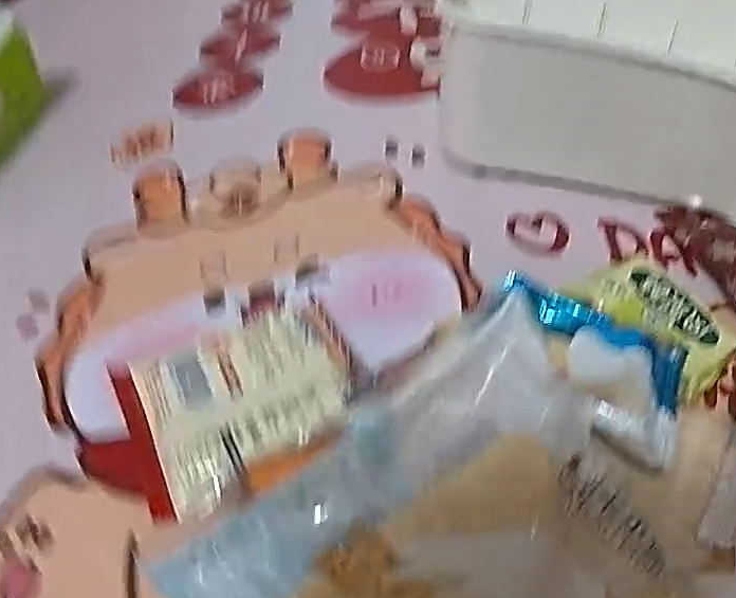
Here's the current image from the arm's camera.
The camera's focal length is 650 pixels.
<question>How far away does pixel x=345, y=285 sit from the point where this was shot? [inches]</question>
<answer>Approximately 10.3 in.</answer>
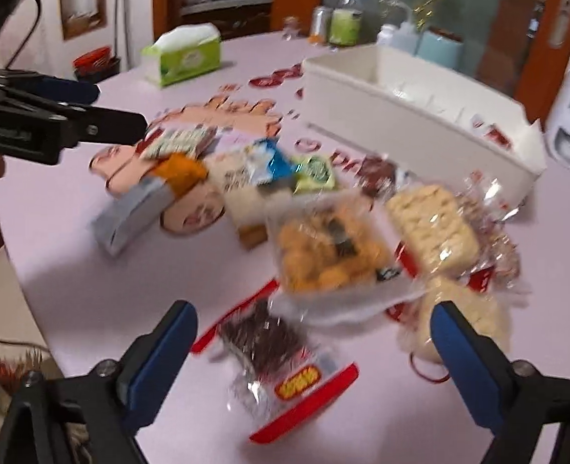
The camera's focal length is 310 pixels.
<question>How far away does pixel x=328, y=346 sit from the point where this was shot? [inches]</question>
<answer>Approximately 7.7 in.</answer>
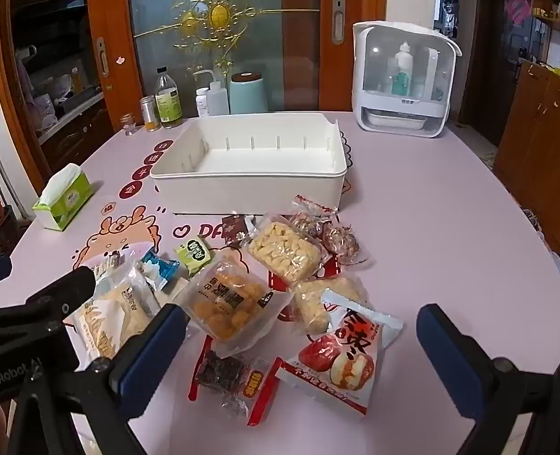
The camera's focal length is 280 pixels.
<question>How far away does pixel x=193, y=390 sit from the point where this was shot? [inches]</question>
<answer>Approximately 9.2 in.</answer>
